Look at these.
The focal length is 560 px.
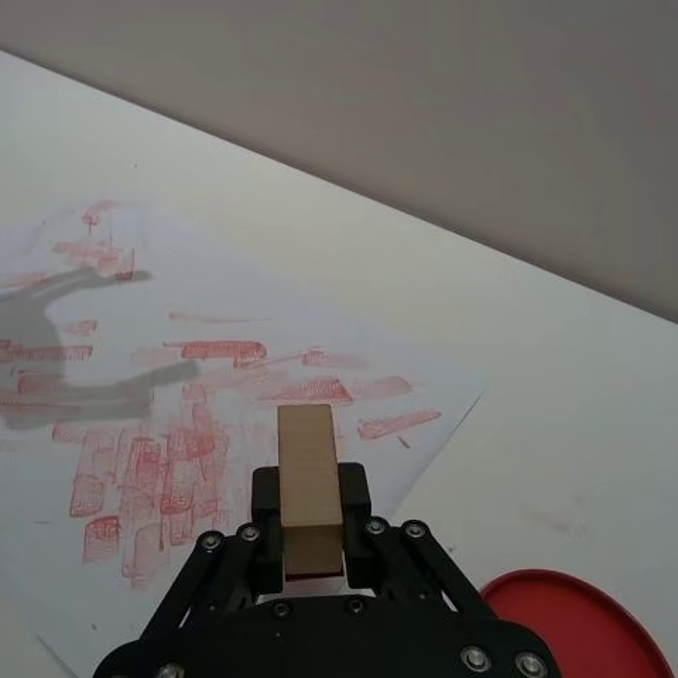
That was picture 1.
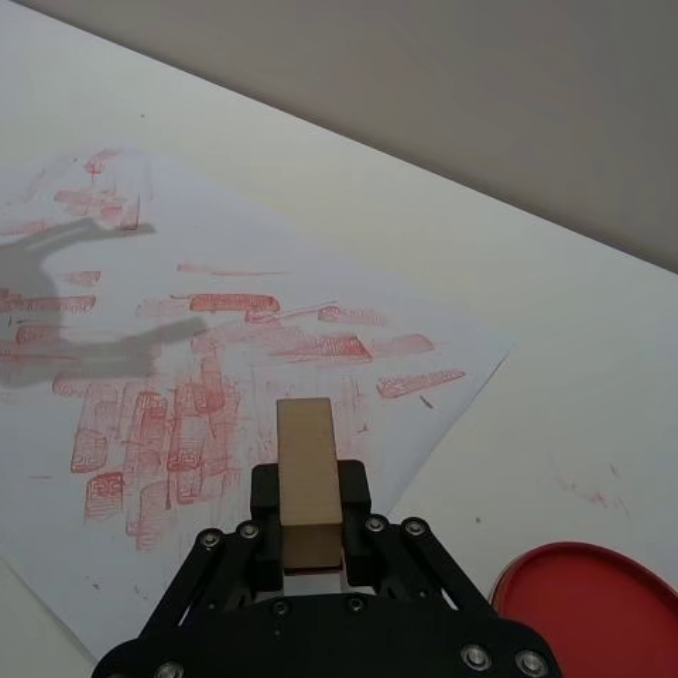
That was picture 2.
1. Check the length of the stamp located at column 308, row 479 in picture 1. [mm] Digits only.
50
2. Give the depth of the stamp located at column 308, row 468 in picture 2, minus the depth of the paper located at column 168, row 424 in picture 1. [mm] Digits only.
-87
